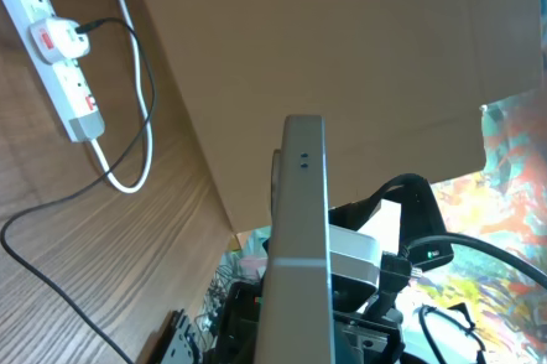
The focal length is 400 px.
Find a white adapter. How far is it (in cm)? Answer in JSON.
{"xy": [55, 52], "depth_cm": 47.6}
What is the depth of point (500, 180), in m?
2.524
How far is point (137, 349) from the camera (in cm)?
57.4
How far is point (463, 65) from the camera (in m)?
0.880
